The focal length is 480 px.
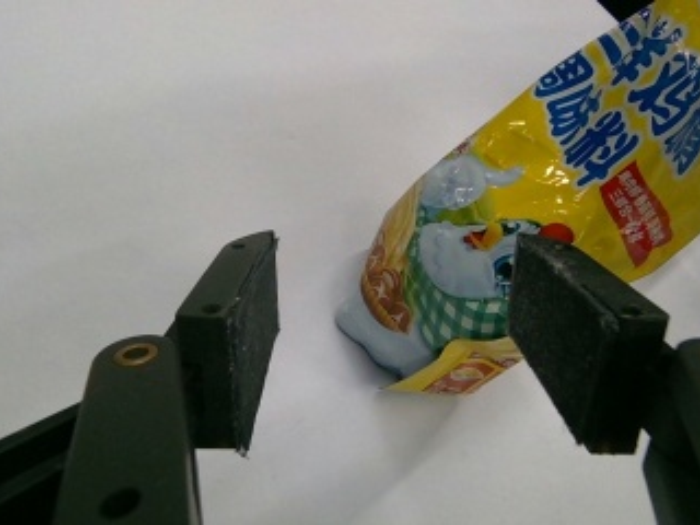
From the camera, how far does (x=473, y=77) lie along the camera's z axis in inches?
14.46

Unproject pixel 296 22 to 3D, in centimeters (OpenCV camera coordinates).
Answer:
(-3.6, -15.9, 31.3)

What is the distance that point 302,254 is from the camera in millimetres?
222

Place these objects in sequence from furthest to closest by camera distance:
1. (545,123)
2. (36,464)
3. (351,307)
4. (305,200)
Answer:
1. (305,200)
2. (351,307)
3. (545,123)
4. (36,464)

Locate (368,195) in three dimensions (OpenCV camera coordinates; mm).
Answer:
(10, -36, 259)

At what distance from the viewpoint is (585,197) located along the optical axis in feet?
0.488

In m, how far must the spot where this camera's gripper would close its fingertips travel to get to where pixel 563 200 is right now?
0.075

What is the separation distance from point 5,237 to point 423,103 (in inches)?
9.93

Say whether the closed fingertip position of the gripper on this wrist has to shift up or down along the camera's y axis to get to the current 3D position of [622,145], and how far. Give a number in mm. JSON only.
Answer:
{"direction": "up", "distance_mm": 38}

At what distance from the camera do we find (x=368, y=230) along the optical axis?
0.246 metres

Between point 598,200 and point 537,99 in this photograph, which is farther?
point 537,99

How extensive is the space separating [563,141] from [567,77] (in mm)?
27

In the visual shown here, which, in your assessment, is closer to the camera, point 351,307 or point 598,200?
point 598,200

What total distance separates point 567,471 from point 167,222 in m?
0.213

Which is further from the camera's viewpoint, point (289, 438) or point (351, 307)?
point (351, 307)

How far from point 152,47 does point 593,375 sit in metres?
0.264

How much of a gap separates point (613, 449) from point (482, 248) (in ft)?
0.288

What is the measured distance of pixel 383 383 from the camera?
0.204 metres

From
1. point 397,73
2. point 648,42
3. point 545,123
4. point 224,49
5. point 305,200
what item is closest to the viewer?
point 648,42

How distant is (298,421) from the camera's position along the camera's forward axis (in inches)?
7.13

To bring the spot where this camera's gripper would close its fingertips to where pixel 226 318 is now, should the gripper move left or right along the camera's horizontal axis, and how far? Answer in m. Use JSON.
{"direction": "left", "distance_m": 0.029}

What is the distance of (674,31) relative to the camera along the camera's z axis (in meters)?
0.140

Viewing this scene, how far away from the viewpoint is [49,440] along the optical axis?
64mm

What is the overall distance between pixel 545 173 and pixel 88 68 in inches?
8.42

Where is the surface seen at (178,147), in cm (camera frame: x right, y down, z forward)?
(-8.2, -5.5, 22.5)

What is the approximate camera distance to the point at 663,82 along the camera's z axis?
0.459 ft

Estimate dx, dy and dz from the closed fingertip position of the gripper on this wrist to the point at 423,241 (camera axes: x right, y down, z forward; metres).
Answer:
(0.017, -0.009, 0.060)
